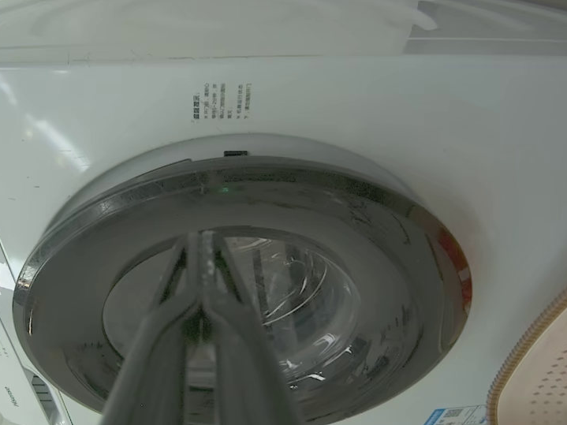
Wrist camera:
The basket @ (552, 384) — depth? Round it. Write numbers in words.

Fifty-four centimetres

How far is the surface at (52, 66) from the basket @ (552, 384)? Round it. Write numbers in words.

Sixty-six centimetres

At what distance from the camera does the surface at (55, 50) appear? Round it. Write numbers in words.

Thirty centimetres

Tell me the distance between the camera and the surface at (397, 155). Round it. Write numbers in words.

Thirty-nine centimetres

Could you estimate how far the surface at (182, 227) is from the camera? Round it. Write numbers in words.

Thirty-two centimetres

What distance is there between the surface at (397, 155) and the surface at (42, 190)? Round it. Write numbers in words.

Thirty-four centimetres

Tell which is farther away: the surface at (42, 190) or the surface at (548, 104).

The surface at (548, 104)

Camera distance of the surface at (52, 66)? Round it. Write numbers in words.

Twenty-eight centimetres

